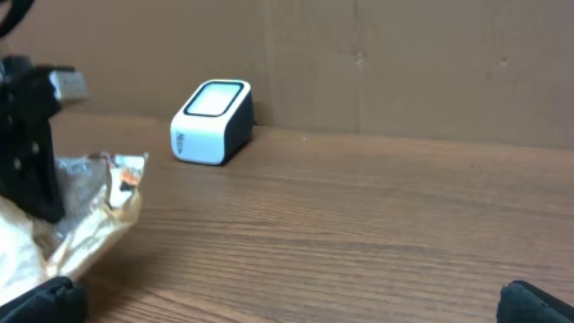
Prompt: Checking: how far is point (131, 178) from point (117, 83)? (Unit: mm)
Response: 545 millimeters.

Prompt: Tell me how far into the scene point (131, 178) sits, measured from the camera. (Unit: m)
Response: 0.342 meters.

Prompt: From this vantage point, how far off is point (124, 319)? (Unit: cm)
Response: 34.9 centimeters.

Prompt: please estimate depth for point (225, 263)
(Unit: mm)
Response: 402 millimeters.

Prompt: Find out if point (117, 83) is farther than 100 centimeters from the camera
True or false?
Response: False.

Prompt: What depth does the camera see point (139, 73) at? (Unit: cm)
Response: 78.5 centimeters.

